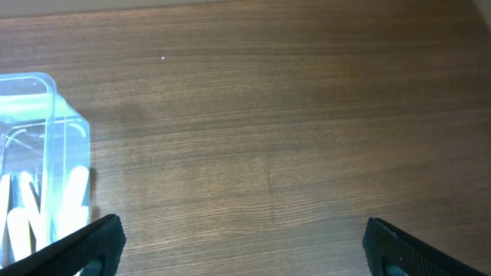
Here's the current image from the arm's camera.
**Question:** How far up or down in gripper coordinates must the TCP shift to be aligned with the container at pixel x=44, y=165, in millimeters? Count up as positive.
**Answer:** -51

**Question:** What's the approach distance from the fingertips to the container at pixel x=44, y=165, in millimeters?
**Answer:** 130

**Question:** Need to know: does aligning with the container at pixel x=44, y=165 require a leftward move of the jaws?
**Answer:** yes

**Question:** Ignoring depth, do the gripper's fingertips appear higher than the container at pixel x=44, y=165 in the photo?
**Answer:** no

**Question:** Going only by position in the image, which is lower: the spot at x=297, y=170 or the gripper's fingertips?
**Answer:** the gripper's fingertips

